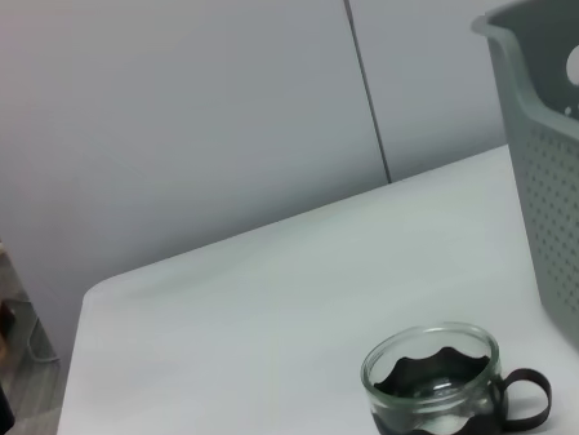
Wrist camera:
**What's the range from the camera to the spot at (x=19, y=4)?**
71.4 centimeters

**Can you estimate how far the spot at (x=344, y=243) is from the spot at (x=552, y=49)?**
27.7 centimeters

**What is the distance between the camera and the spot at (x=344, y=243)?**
70.2 centimeters

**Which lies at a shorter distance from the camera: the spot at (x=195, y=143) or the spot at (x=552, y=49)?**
the spot at (x=552, y=49)

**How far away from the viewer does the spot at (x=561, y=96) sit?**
49.4 centimeters

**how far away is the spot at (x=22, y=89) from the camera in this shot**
74.1 centimeters

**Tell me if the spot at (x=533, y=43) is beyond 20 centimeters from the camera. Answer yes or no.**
yes

